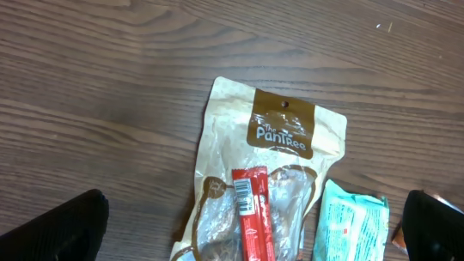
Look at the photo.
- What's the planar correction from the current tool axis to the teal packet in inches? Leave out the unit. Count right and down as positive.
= +4.0, +6.5
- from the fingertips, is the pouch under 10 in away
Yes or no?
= yes
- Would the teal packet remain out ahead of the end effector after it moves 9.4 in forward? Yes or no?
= no
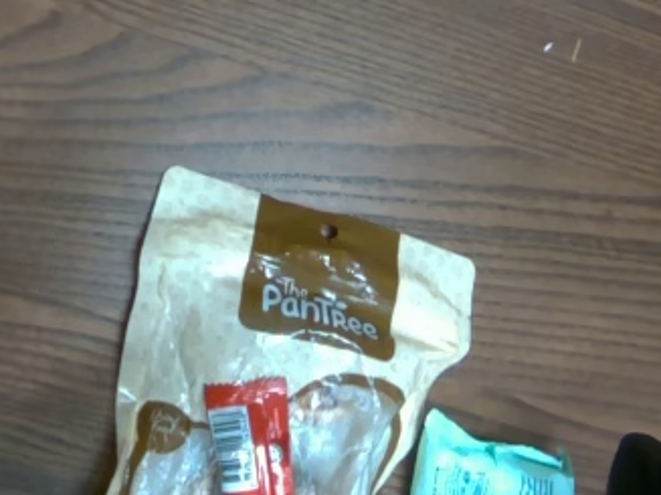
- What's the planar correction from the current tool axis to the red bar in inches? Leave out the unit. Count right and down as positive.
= +0.1, +5.2
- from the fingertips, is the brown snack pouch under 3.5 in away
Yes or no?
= no
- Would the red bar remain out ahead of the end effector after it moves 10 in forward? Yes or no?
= no
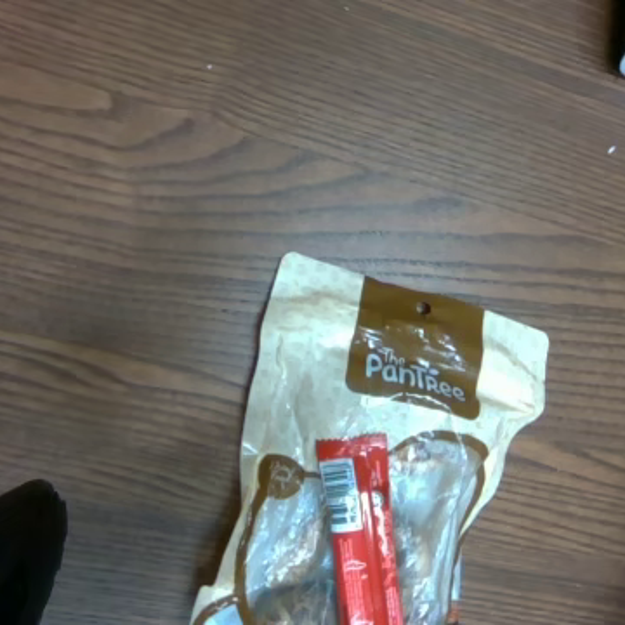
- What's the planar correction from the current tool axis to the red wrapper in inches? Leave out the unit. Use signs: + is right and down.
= +0.1, +5.3
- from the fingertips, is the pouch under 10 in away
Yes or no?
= yes
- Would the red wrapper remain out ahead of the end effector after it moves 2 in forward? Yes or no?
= yes
